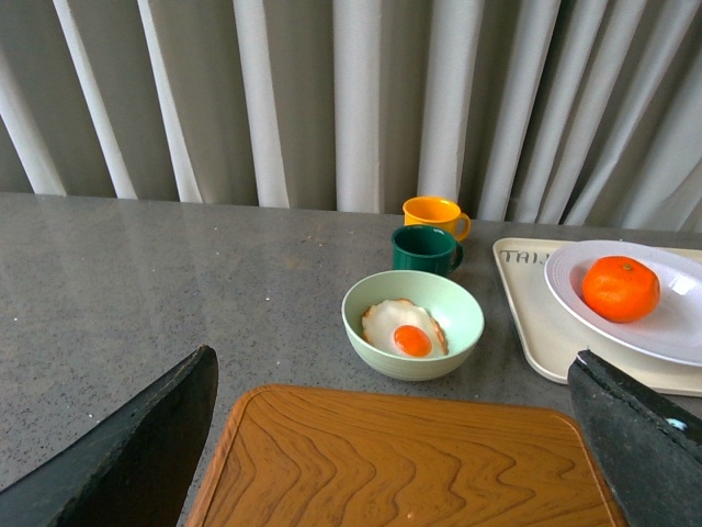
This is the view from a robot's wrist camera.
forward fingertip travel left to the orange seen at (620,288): 30.6 centimeters
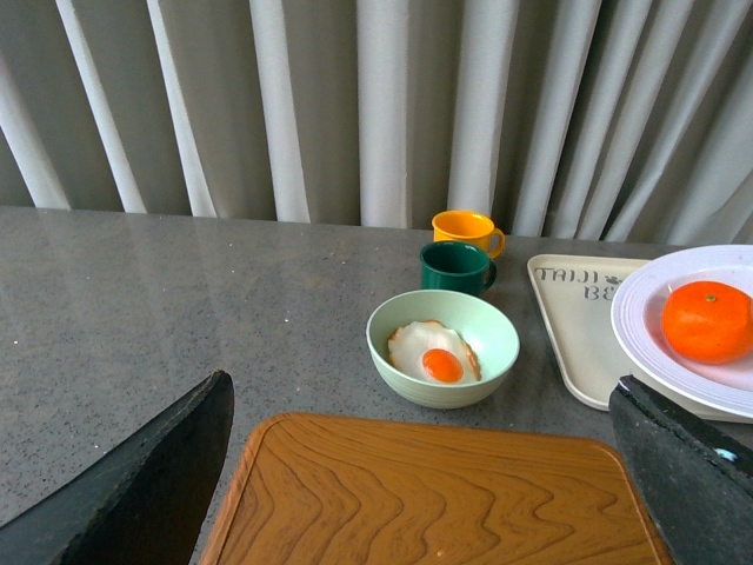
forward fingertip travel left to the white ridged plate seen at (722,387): 21.9 centimeters
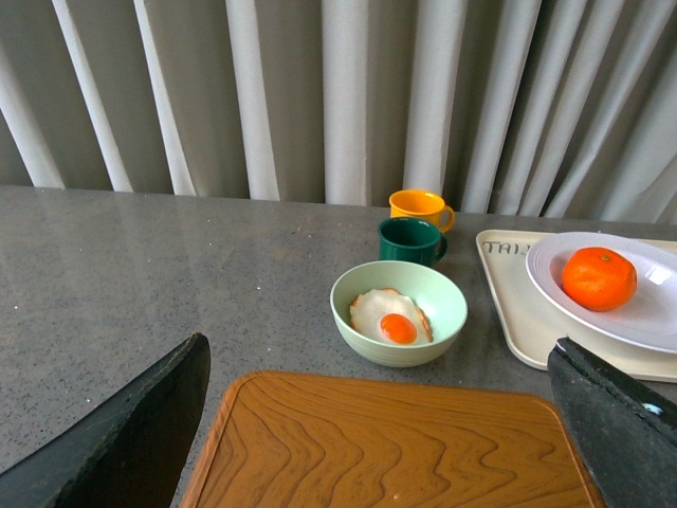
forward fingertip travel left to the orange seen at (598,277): 30.6 centimeters
